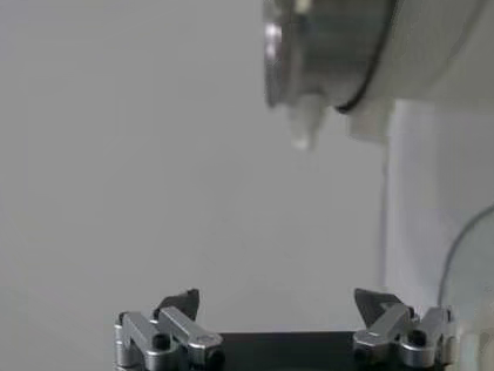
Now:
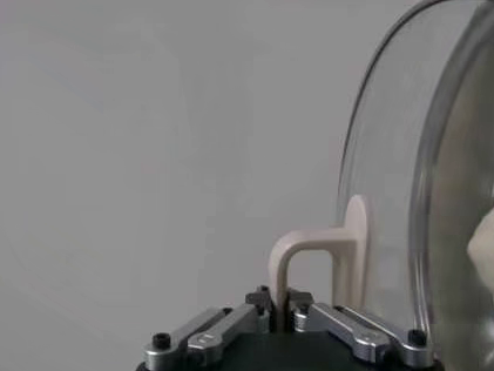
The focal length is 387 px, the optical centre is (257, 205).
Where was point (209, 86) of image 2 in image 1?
out of view
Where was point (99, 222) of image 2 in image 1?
[22, 67]
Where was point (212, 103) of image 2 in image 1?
out of view
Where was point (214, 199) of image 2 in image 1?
[122, 42]
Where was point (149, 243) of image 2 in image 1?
[68, 84]
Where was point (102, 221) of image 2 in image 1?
[25, 66]
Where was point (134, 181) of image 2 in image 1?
[51, 29]
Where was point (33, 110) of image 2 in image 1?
out of view
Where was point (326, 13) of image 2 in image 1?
out of view
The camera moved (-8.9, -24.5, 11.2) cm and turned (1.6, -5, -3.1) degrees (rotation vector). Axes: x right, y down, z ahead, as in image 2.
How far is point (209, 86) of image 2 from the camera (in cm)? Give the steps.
Same point in image 1: out of view, so can't triangulate
Depth by eye ~ 51.6 cm
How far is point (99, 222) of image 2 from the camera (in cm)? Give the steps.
Same point in image 1: (22, 67)
Lens distortion: small
Corrected for the turn = (22, 67) rotated by (-1.6, 5, 3.1) degrees = (75, 74)
Disparity in y = 74 - 222 = -148 px
Pixels from centre = 74 - 205 = -131 px
Depth = (focal length * move down - pixels from centre * move ahead) / disparity = (387 * (-24.5) - (-131) * 11.2) / (-148) = (-9481.5 - (-1467.2)) / (-148) = -8014.3 / (-148) = 54.2 cm
